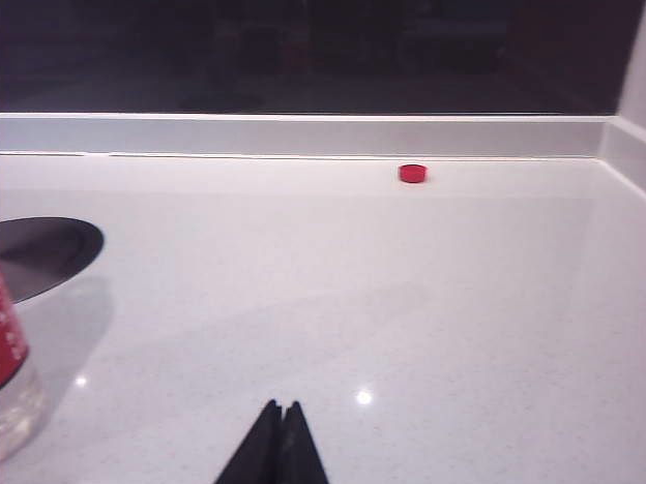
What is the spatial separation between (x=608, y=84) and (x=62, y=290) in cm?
67.0

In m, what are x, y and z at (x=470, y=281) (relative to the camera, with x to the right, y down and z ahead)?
(0.113, 0.031, 0.361)

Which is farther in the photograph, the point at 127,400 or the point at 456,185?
the point at 456,185

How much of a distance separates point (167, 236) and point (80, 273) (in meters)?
0.082

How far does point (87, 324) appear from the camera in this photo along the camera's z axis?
31.4 cm

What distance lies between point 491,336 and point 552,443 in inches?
3.24

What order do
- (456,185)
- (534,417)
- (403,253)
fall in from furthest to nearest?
(456,185) > (403,253) > (534,417)

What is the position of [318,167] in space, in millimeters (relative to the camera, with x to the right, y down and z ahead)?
(-6, -99, 617)

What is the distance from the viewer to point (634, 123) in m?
0.585

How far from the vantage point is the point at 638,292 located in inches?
13.67

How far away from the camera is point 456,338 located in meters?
0.300

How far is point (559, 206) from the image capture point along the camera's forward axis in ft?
1.620

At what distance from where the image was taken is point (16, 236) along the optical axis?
17.00 inches

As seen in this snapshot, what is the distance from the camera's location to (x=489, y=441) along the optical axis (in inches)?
9.03

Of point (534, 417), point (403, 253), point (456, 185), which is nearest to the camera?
point (534, 417)

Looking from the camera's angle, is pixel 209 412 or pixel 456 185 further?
pixel 456 185

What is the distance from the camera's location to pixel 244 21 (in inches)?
23.92

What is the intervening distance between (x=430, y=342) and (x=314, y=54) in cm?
45.7

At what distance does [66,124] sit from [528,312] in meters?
0.638

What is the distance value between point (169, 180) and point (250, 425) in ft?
1.319

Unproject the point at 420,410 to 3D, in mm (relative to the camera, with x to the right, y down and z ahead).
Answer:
(51, 88, 247)

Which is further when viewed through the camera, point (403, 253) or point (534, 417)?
point (403, 253)

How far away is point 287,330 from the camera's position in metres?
0.308
